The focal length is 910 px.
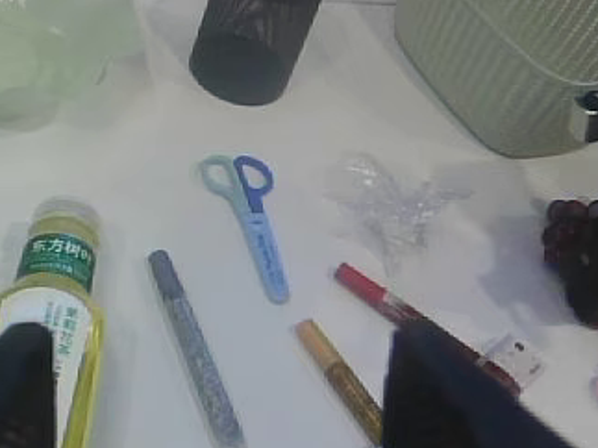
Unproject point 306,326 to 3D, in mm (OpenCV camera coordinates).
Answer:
(4, 60, 551)

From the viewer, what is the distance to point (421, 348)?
0.110 metres

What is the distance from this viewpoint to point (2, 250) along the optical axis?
0.523 meters

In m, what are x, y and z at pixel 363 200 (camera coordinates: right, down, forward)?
(0.046, -0.017, 0.654)

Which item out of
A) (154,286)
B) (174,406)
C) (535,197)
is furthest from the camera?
(535,197)

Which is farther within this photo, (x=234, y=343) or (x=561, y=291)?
(x=561, y=291)

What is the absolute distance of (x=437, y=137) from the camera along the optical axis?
28.84 inches

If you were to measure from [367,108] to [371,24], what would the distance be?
0.396 feet

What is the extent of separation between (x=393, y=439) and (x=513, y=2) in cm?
77.7

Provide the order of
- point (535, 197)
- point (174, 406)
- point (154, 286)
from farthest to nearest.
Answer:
point (535, 197), point (154, 286), point (174, 406)

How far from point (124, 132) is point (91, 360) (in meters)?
0.222

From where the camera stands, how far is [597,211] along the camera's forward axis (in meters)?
0.636

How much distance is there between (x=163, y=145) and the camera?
0.624 meters

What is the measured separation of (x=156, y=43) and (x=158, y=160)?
130 millimetres

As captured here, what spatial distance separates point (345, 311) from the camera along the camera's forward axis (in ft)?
1.906

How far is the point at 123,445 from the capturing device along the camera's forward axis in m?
0.472

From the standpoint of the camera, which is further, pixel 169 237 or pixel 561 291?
pixel 561 291

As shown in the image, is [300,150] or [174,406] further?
[300,150]

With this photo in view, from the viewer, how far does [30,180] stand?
56.5 cm

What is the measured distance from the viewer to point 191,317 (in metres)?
0.526

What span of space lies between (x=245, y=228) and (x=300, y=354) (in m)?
0.094

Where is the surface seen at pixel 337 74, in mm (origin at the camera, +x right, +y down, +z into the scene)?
(32, -122, 747)

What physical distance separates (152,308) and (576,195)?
37.3 cm
